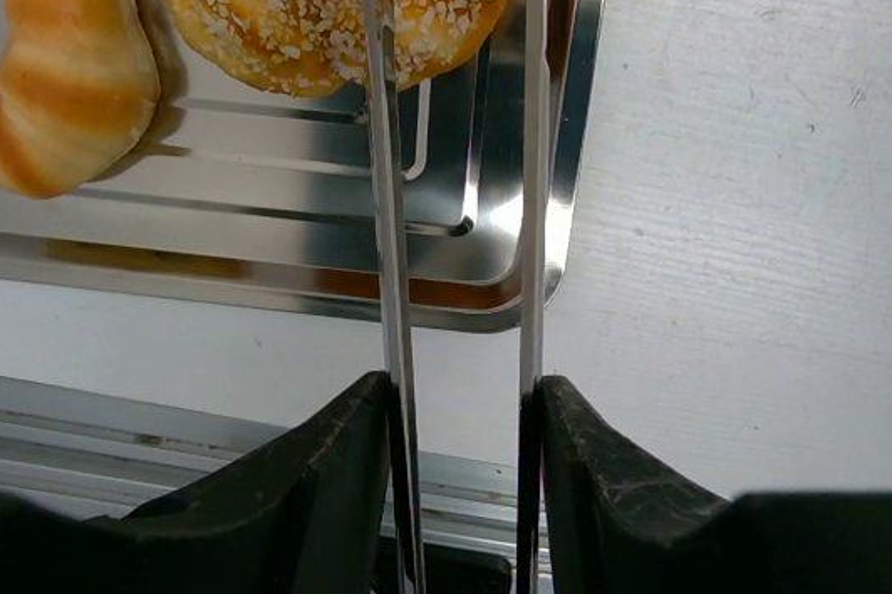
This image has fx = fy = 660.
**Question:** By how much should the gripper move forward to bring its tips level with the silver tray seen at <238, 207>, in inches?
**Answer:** Looks like 5.5 in.

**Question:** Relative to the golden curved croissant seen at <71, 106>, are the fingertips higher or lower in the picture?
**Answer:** In the picture, the fingertips appear lower than the golden curved croissant seen at <71, 106>.

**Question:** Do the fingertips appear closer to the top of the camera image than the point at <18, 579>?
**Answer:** Yes.

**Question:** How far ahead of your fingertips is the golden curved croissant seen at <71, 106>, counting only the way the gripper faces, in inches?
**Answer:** Around 5.1 in forward.

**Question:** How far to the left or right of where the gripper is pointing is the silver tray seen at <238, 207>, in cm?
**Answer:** About 10.7 cm to the left.

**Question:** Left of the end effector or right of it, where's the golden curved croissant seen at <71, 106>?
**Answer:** I'm going with left.

